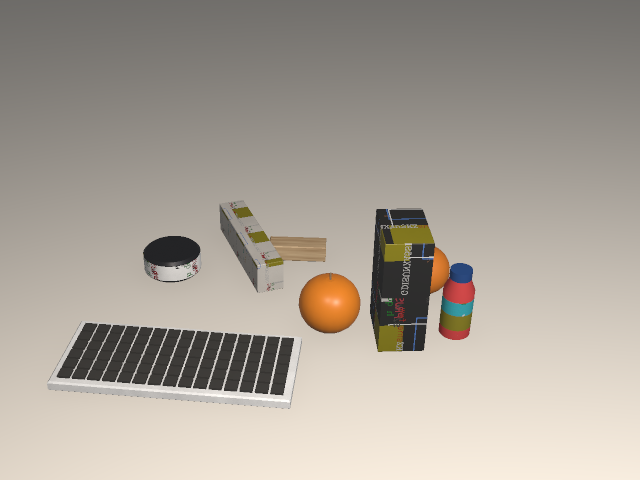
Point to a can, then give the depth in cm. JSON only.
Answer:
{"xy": [172, 259], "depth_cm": 127.3}

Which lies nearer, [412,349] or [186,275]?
[412,349]

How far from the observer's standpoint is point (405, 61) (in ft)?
7.061

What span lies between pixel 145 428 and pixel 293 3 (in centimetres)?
181.4

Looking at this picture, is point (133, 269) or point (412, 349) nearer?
point (412, 349)

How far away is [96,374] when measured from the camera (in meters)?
1.074

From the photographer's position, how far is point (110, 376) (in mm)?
1071

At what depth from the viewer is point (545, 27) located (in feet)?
7.952

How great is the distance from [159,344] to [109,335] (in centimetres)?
7.1

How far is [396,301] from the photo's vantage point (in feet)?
3.647

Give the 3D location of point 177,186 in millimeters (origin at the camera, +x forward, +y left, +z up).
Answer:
(1549, 254, 96)

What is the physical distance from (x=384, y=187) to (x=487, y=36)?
96.2 cm

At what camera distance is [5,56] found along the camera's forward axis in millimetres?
2119

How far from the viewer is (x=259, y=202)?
4.934 feet

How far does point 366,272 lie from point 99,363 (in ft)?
1.408

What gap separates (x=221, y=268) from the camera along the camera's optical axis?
1.320 m

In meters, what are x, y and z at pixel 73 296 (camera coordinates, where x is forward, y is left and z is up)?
(1.247, 0.355, -0.081)

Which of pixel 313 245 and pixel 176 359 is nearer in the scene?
pixel 176 359
